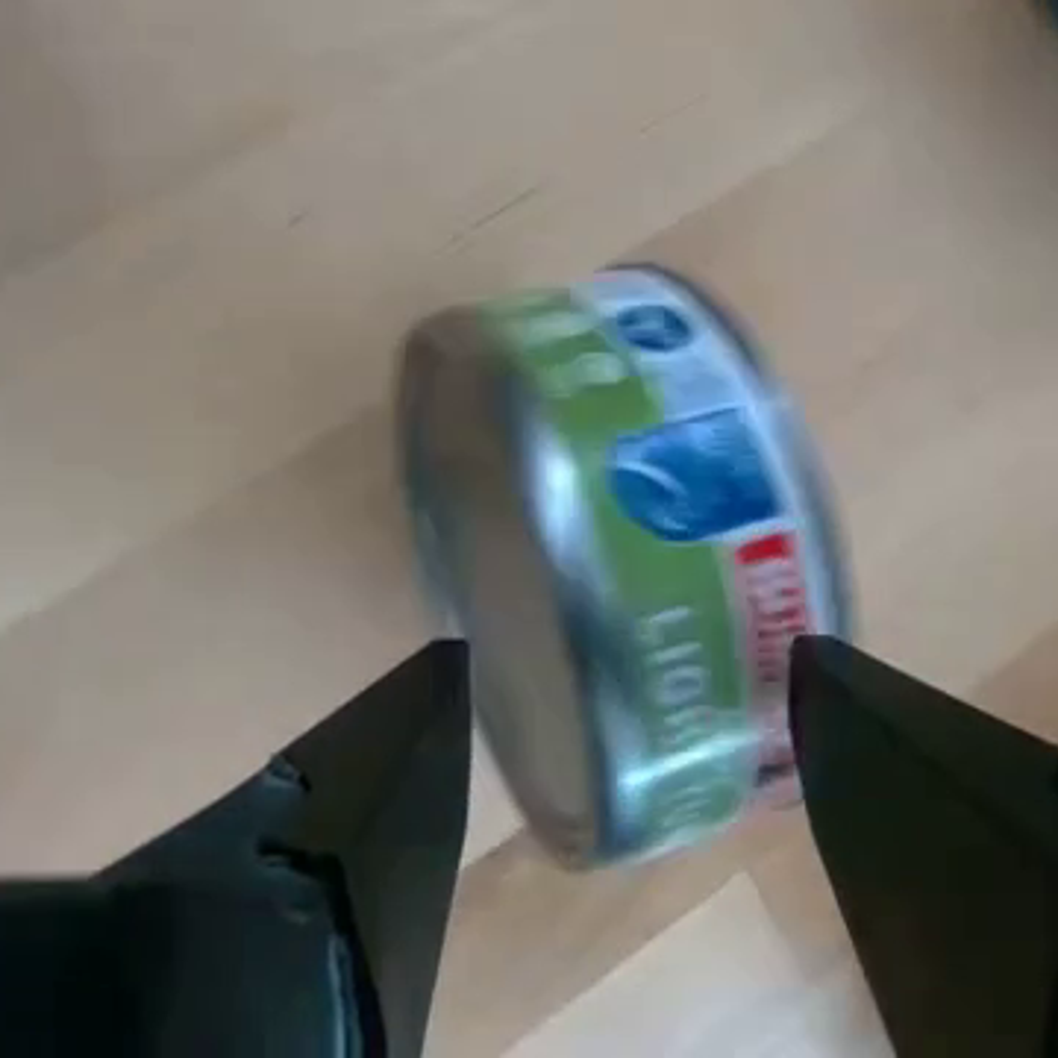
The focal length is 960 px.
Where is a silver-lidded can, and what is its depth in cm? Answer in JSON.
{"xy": [630, 559], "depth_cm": 11.2}
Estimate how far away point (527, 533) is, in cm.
12.1
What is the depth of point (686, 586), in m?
0.113
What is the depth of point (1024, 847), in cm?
6.4
